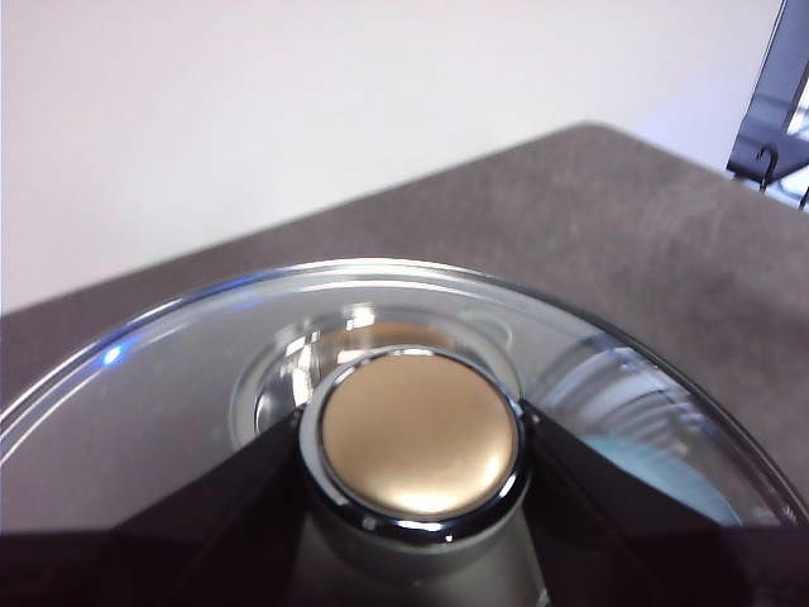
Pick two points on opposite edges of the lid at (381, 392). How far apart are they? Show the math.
True size ≈ 18.7 cm
Endpoints: (25, 395), (701, 391)
Apparent size = sqrt((701 - 25)^2 + (395 - 391)^2) = 676 px
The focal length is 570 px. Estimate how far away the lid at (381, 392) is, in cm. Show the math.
Distance from the camera = focal length * true size / apparent size = 570 * 18.7 / 676 = 15.8 cm
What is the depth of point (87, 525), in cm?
13.9
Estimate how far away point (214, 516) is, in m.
0.08
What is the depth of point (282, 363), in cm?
17.4
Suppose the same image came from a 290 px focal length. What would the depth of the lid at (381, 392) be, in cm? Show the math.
Distance from the camera = focal length * true size / apparent size = 290 * 18.7 / 676 = 8.0 cm
